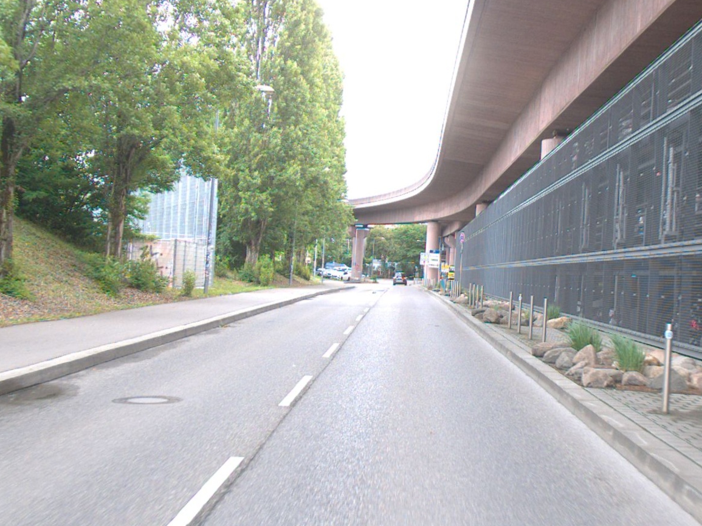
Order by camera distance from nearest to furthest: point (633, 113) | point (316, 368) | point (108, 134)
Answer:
point (316, 368)
point (633, 113)
point (108, 134)

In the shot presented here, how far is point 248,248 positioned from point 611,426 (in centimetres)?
5669

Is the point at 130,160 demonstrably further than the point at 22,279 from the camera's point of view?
Yes

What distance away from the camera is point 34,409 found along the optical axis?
10631 mm

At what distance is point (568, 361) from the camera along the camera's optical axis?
14.4m

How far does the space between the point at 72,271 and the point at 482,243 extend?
140 ft

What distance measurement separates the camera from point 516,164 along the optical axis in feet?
193

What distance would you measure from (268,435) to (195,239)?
41.5 meters

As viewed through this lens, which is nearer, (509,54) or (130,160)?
(130,160)

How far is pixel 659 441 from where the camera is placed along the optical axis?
26.7 feet

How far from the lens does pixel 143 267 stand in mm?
35936

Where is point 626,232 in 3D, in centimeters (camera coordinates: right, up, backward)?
(680, 72, -2376)

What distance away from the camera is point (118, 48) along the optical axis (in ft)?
78.7

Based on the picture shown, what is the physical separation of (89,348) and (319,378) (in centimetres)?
410

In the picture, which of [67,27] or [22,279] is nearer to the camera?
[67,27]

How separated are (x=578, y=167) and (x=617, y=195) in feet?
21.1

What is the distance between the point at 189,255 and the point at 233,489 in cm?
3965

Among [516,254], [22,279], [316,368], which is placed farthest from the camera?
[516,254]

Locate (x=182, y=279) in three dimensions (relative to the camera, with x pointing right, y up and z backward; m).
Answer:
(-7.53, -0.69, -44.83)

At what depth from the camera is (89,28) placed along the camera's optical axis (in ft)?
78.6

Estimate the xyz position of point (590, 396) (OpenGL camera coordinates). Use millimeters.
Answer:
(2751, -1465, -11128)

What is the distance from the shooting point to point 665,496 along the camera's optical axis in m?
6.88

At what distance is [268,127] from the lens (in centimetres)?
6246
